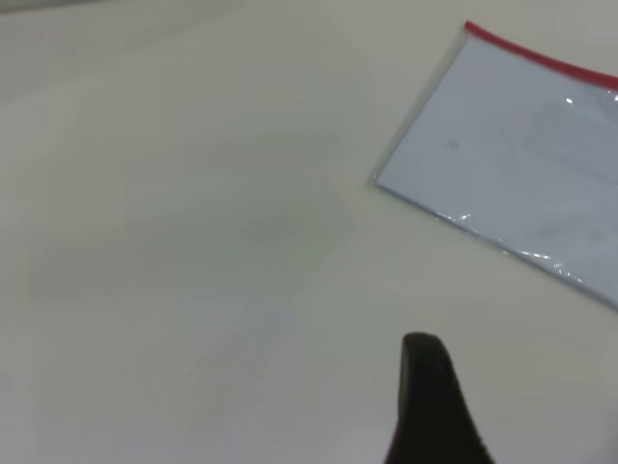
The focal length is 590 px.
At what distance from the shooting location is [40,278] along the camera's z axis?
21.01 inches

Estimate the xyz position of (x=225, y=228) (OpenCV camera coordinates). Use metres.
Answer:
(-0.085, -0.010, 0.556)

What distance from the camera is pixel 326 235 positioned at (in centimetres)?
55.4

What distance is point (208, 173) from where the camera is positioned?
579 millimetres

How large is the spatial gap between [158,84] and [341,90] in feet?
0.625

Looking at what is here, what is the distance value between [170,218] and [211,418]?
18.8 centimetres

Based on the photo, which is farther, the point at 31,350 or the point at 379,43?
the point at 379,43

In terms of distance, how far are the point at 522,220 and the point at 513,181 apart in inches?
1.67

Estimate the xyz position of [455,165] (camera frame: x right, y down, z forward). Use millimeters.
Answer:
(137, -72, 582)

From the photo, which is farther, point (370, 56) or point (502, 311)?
point (370, 56)

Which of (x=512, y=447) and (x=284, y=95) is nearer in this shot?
(x=512, y=447)

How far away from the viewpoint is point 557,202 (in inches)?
22.27

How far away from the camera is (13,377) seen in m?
0.498

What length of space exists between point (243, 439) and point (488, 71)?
17.29 inches

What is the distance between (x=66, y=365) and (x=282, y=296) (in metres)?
0.190

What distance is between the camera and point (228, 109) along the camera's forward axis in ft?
2.001

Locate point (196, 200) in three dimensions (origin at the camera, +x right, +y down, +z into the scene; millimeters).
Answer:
(-114, -37, 568)

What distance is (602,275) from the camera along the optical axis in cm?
53.6

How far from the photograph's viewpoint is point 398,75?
0.626 metres

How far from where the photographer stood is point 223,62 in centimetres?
63.3
